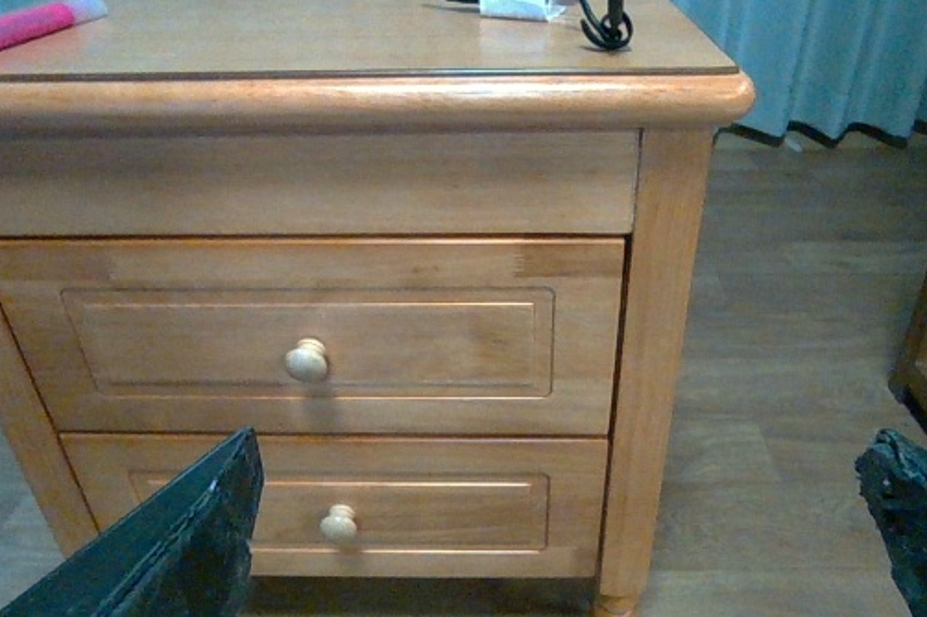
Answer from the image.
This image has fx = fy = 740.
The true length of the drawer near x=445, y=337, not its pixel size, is 36.5 cm.
